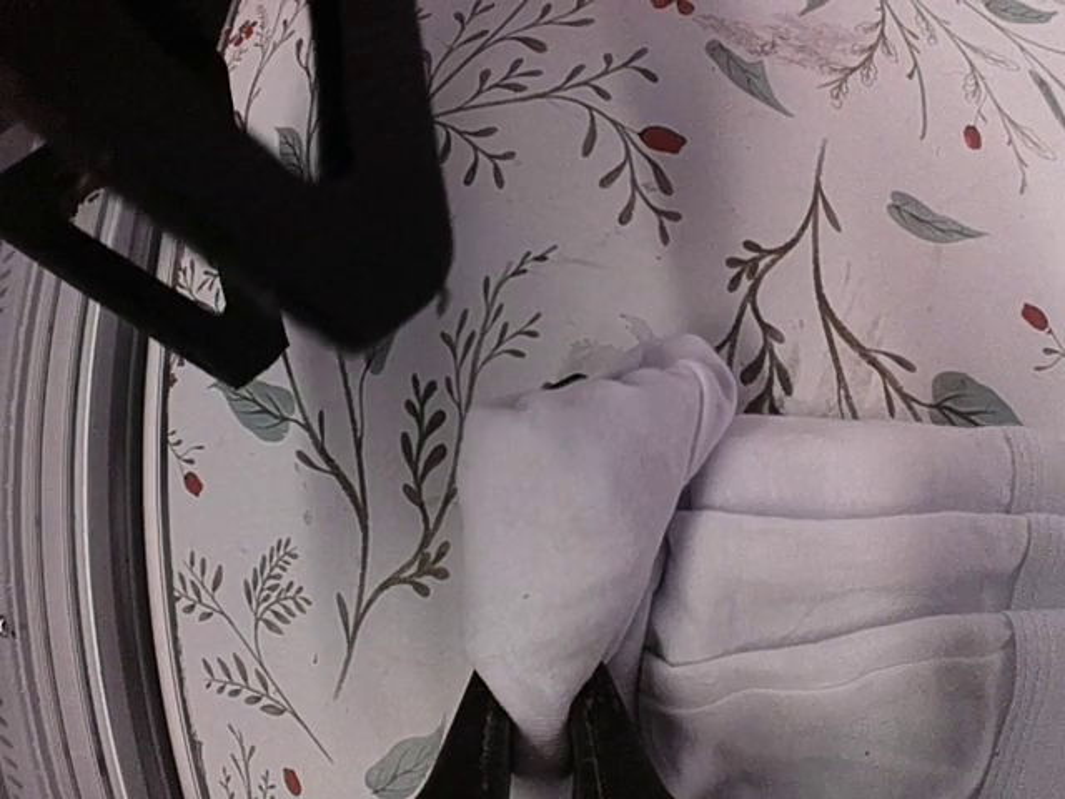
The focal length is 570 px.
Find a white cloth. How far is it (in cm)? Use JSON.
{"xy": [574, 473], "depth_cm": 7.7}
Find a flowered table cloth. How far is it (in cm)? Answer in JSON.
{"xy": [811, 183], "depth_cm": 11.4}
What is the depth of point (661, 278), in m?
0.119
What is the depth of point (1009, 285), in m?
0.098
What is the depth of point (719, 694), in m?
0.087
